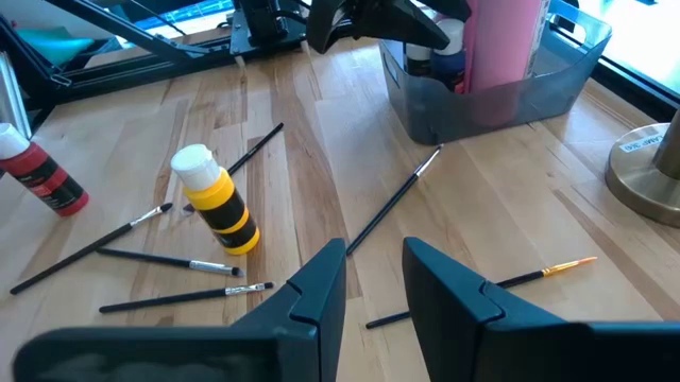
In the real scene, the point at column 440, row 265 and the point at column 333, row 364 are separated by 3 centimetres, point to point.
Relative to the camera, the point at column 265, row 138 is deeper than the point at column 584, row 176 by 10 centimetres.
The segment joining the point at column 265, row 138 and the point at column 355, row 96 has a length of 13 centimetres.
Of the two, the point at column 333, row 364 and the point at column 355, row 96, the farther is the point at column 355, row 96.
The z-distance from the camera to the point at column 35, row 307 is 29 centimetres.
